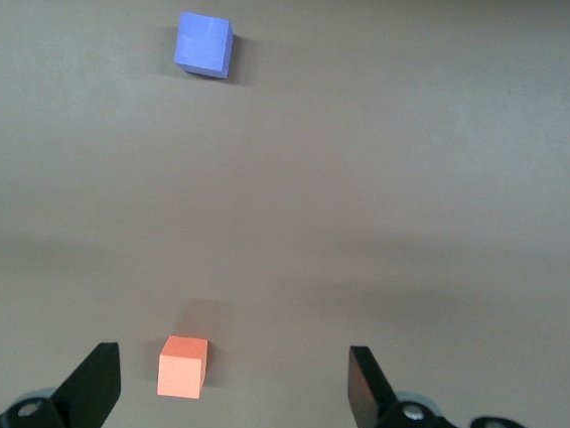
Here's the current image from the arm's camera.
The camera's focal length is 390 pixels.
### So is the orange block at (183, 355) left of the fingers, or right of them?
Left, I think.

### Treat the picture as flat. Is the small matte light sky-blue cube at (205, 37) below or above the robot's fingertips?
The small matte light sky-blue cube at (205, 37) appears above the robot's fingertips in the picture.

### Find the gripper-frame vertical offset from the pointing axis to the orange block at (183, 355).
The TCP, moving up or down in gripper coordinates to center on the orange block at (183, 355), needs to go 19.2 centimeters down.

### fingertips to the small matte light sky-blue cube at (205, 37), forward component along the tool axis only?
33.5 centimeters forward.

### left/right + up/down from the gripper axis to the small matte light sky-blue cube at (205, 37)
The gripper should go 5.5 centimeters to the left and 23.2 centimeters up.

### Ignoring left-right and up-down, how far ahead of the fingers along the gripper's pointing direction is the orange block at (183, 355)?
Approx. 37.3 centimeters.

